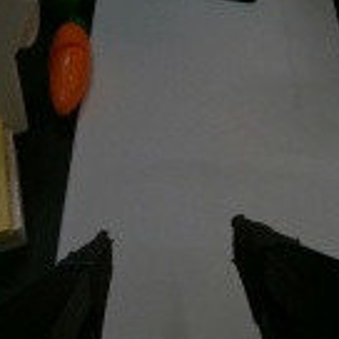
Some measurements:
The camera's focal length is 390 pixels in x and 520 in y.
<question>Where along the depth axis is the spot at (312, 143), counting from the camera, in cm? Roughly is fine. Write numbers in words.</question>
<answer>Thirty-nine centimetres.</answer>
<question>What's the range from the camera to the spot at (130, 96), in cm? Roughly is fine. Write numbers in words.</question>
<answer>Thirty-eight centimetres.</answer>
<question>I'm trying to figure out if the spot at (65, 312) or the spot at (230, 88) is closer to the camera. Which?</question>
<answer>The spot at (65, 312).</answer>
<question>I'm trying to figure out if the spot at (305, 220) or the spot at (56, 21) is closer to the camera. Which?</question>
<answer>The spot at (305, 220).</answer>
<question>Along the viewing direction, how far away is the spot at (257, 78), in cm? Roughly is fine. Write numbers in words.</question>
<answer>Forty-two centimetres.</answer>
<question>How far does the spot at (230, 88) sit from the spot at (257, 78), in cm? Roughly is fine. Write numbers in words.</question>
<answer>Three centimetres.</answer>
